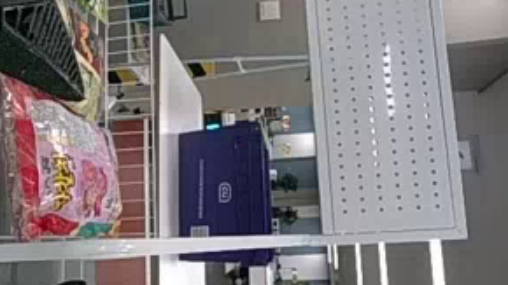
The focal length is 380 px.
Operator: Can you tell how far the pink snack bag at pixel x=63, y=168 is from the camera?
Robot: 40.4 cm
